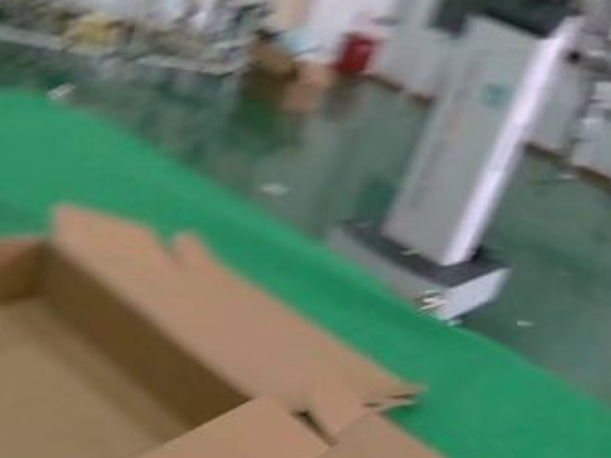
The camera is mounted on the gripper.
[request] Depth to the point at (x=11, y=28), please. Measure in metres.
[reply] 4.741 m
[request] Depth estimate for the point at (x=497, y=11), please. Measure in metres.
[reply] 2.442 m
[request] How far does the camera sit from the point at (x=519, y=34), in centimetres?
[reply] 240.2 cm
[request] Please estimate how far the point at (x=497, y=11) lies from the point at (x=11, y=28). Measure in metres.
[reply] 3.464 m
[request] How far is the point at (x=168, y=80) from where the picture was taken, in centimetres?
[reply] 525.8 cm
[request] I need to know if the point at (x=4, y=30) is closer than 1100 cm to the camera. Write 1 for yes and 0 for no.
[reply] 1
